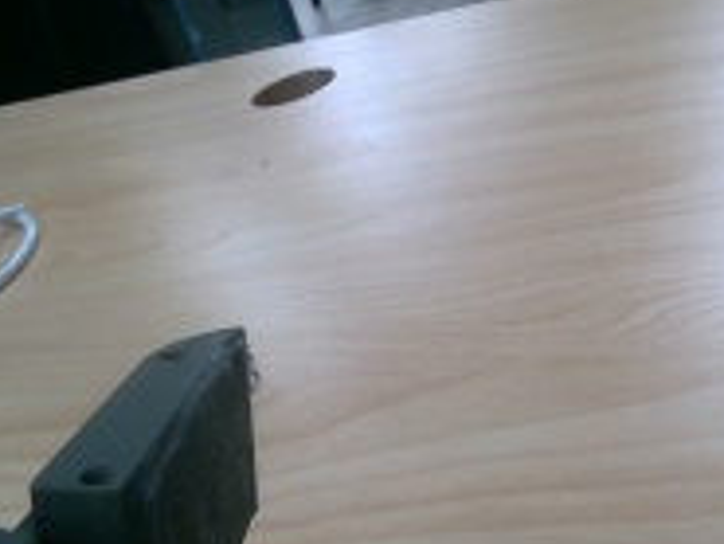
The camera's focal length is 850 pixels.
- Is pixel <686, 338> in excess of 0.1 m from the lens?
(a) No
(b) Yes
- (b)
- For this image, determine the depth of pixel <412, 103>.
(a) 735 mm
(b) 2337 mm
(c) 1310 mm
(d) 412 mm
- (d)
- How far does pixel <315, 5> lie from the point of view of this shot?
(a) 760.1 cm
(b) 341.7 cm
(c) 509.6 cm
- (b)
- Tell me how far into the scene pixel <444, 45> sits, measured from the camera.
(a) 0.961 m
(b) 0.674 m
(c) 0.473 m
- (c)
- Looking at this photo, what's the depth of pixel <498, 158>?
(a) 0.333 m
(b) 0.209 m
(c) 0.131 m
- (a)
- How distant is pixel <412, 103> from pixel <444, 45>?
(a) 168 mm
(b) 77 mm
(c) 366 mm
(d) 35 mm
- (b)
